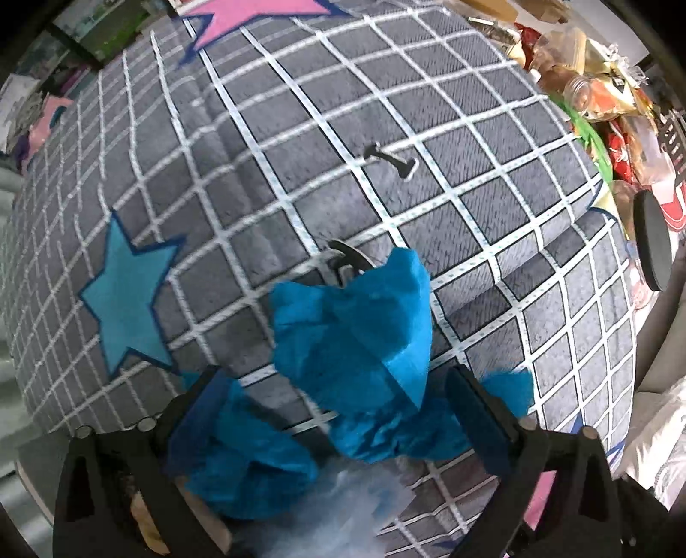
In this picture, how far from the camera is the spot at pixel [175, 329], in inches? Around 5.5in.
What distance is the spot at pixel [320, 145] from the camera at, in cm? 13.2cm, roughly.
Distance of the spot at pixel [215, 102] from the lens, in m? The camera is 0.134m from the spot at pixel [215, 102].
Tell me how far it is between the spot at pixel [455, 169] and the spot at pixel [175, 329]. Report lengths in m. Best guess: 0.191m.
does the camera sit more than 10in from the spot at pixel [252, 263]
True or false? false
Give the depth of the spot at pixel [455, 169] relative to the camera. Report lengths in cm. The spot at pixel [455, 169] sits about 12.8cm away.
